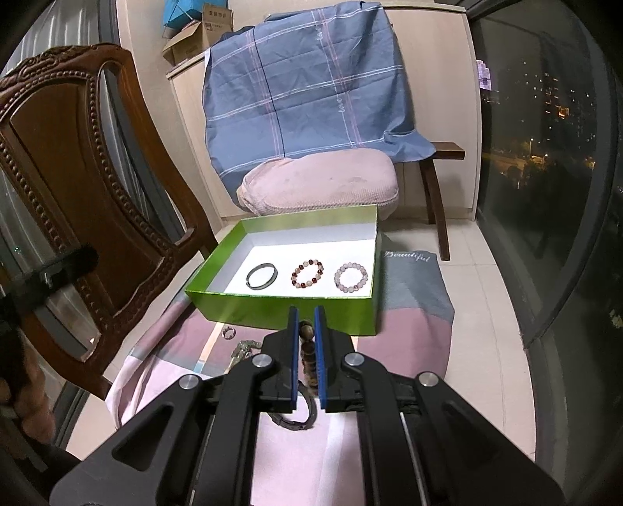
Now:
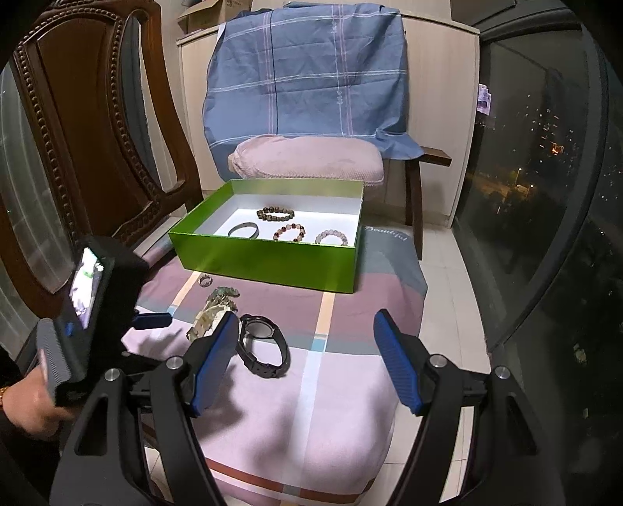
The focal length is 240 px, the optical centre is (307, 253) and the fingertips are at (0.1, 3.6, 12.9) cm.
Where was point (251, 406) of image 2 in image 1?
[282, 456]
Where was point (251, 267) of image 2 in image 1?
[272, 316]
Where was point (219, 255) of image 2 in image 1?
[238, 308]
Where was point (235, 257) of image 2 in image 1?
[254, 309]
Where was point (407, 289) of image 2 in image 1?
[433, 320]
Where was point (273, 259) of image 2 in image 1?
[292, 311]
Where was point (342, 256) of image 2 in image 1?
[361, 305]
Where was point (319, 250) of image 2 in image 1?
[334, 303]
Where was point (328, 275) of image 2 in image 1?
[349, 321]
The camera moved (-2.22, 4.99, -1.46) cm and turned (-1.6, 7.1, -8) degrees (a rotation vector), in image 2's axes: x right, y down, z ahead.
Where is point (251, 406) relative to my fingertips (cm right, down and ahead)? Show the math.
Same point in image 1: (282, 456)
Lens distortion: too large to triangulate
Estimated depth ≈ 19.2 cm
Right of the camera ≈ -5.4 cm
Down from the camera ≈ 14.7 cm
Offset = (right, down, depth) - fingertips = (-5.4, 14.7, 19.2) - (0.1, 3.6, 12.9) = (-5.5, 11.1, 6.3) cm
Between the fingers? no
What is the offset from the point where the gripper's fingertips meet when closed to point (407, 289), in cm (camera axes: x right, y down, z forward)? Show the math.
Same point in image 1: (433, 320)
Lens distortion: too large to triangulate
Estimated depth ≈ 31.3 cm
Right of the camera ≈ 14.1 cm
Down from the camera ≈ 5.1 cm
Offset = (right, down, depth) - fingertips = (14.1, 5.1, 31.3) - (0.1, 3.6, 12.9) = (14.0, 1.5, 18.4) cm
Between the fingers? no
